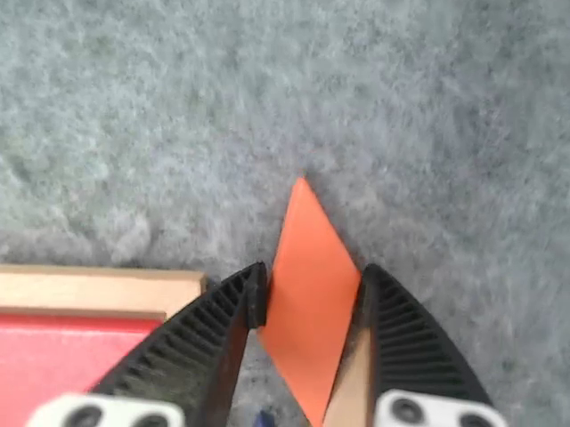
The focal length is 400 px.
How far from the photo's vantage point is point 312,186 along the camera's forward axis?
125 mm

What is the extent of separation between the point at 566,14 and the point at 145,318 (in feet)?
0.51

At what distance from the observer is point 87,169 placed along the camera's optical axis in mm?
122

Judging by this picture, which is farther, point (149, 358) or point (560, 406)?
point (560, 406)

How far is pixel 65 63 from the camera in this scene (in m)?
0.12

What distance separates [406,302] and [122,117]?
0.315ft

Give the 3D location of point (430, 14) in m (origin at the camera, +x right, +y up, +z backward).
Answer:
(0.045, 0.058, -0.121)

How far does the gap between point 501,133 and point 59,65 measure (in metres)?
0.14

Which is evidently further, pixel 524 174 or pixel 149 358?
pixel 524 174

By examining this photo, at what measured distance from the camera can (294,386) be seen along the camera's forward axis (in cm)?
12.0

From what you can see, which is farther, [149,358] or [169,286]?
[169,286]

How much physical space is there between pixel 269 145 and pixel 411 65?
4.9cm

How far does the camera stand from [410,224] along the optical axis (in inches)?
5.01

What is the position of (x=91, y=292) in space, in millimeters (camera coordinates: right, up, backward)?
(-54, -24, -117)

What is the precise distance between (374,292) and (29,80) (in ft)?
0.38

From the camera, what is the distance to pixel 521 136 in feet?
0.41

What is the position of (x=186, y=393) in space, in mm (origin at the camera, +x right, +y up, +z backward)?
(-18, -36, -79)

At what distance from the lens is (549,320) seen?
0.433 ft

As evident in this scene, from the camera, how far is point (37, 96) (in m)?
0.12

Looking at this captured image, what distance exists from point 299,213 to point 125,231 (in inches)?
2.14

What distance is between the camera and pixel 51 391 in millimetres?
119
